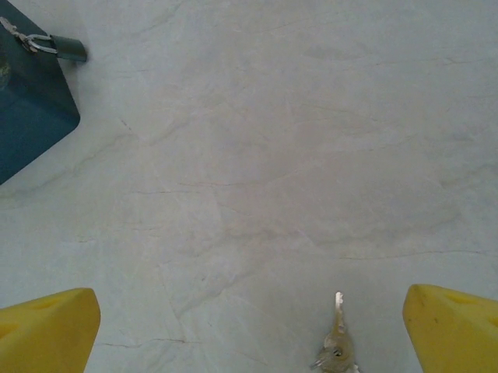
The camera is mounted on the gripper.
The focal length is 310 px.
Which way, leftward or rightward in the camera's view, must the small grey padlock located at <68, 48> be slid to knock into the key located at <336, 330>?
rightward

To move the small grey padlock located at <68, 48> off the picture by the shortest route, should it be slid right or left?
left

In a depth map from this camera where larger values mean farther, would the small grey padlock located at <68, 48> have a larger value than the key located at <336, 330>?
yes

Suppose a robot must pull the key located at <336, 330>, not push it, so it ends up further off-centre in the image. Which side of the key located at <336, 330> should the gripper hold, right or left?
right

